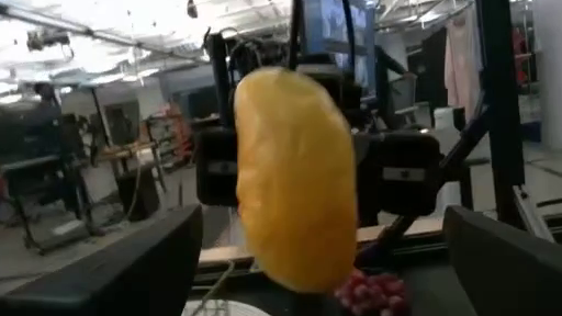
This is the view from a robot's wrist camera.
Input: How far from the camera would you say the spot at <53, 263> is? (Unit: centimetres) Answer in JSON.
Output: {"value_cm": 321.7}
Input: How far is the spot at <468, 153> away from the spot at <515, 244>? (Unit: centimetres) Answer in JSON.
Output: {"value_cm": 52.2}
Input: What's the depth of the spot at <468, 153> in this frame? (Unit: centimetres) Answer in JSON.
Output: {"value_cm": 53.9}
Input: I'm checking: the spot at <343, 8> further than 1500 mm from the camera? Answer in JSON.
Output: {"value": false}
